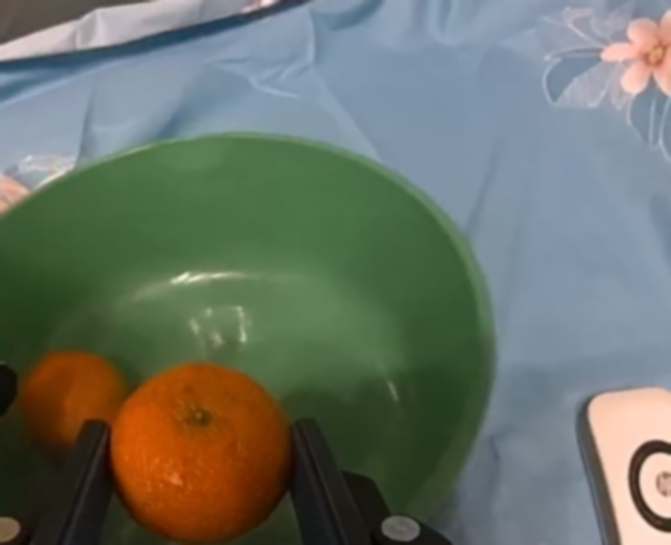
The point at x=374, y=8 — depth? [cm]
49.0 centimeters
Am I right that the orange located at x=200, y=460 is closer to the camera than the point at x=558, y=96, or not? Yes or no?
yes
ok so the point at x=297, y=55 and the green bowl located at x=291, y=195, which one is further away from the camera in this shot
the point at x=297, y=55
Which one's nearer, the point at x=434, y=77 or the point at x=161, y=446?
the point at x=161, y=446
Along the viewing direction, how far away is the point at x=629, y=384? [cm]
22.2 centimeters
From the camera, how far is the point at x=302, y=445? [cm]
10.3 centimeters
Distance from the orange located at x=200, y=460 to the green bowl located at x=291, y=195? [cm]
15.6 centimeters
